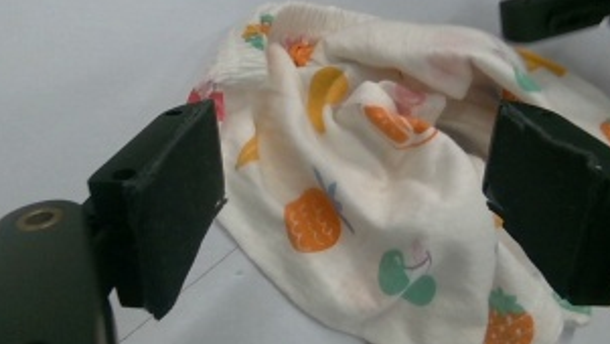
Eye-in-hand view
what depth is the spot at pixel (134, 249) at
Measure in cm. 7.8 centimetres
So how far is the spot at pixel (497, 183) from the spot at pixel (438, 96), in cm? 7.6 centimetres
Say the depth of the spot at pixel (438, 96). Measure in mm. 174 millimetres
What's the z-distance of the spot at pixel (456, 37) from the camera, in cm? 16.8 centimetres
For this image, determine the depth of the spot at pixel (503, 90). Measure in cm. 16.1 centimetres
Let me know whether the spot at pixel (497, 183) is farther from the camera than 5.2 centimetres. yes
